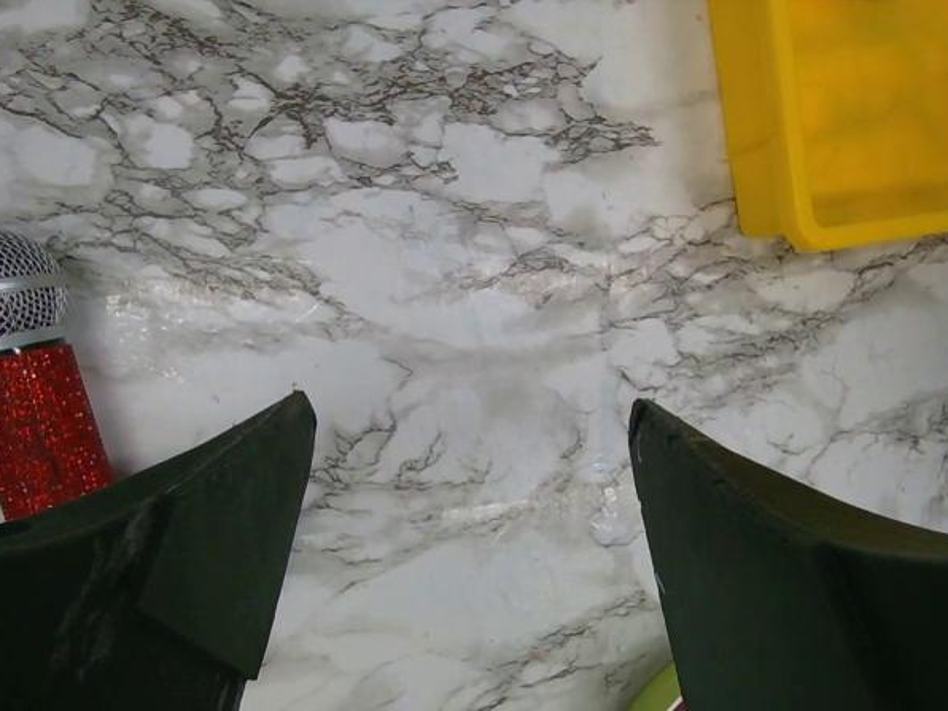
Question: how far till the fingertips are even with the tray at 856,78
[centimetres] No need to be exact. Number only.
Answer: 30

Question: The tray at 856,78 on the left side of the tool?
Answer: No

